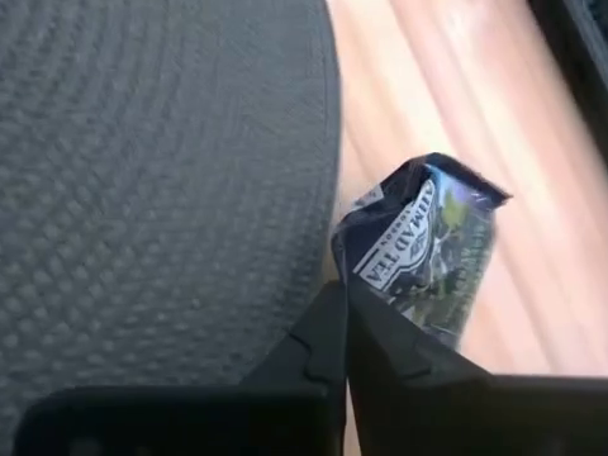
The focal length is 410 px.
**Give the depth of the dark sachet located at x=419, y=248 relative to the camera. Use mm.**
116 millimetres.

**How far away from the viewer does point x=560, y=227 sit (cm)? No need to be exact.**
20 centimetres.

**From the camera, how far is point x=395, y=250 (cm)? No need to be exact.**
11 centimetres.

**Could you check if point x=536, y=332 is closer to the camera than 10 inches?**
Yes.

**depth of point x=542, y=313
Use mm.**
178 millimetres.

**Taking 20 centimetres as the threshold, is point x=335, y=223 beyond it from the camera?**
No.

